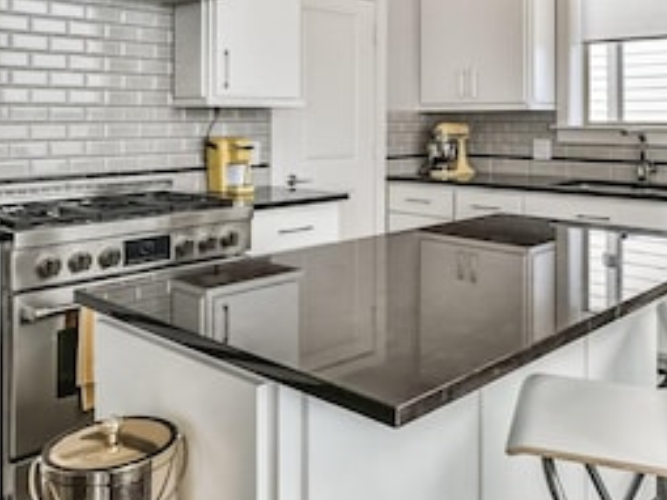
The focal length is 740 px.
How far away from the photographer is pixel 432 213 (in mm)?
4522

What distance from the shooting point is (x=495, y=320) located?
141 centimetres

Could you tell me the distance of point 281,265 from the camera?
1915 mm

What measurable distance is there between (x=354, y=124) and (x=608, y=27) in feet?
5.42

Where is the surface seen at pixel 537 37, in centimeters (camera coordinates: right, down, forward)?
(123, -127, 422)

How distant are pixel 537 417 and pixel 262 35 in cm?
263

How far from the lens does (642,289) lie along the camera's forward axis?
1.61m

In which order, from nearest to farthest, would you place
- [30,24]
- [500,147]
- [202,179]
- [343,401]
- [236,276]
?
[343,401] < [236,276] < [30,24] < [202,179] < [500,147]

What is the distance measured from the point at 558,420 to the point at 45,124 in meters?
2.61

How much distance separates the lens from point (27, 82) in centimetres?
325

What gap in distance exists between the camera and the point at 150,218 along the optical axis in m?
2.99

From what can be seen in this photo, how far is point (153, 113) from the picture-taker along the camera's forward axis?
3.67 m

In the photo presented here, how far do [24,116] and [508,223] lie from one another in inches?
80.6

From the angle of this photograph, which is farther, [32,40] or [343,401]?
[32,40]

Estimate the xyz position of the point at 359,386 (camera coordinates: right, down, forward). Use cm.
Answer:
(5, 19, 111)

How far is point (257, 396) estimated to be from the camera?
1.29 metres

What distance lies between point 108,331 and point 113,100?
2.06 meters

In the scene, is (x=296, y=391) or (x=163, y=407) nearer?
(x=296, y=391)

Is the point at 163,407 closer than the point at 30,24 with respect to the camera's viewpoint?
Yes

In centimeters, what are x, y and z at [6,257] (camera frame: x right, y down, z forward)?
(-105, 0, 271)

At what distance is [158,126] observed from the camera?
12.1 feet

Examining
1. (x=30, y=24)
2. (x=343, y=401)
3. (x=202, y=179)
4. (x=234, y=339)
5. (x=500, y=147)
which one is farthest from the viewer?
(x=500, y=147)

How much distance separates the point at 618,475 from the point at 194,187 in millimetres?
2472
